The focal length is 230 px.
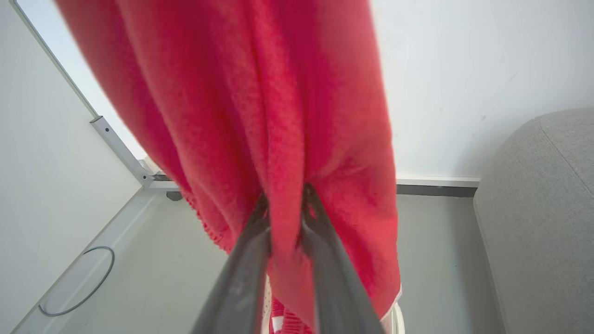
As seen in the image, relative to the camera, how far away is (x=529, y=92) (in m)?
0.445

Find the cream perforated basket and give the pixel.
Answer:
(265,297)

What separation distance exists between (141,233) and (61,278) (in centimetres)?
25.8

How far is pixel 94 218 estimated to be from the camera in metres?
0.757

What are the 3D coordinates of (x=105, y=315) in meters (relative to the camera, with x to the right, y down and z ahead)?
(-0.562, 0.381, 0.636)

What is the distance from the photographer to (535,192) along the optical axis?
310 mm

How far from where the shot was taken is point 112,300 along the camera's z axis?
0.667 m

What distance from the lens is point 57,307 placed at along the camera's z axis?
2.190 ft

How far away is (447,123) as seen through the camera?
1.770 ft

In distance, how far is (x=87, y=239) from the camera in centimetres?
73.7

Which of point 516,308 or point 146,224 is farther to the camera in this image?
point 146,224

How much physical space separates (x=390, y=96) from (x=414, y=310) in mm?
486

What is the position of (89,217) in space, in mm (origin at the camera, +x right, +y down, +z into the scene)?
(-702, 110, 742)

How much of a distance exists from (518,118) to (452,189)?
234 millimetres

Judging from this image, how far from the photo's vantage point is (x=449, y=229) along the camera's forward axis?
59.3cm

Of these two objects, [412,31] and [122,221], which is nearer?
[412,31]

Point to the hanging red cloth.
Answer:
(278, 115)

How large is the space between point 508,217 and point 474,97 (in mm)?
281

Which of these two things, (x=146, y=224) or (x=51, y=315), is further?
(x=146, y=224)
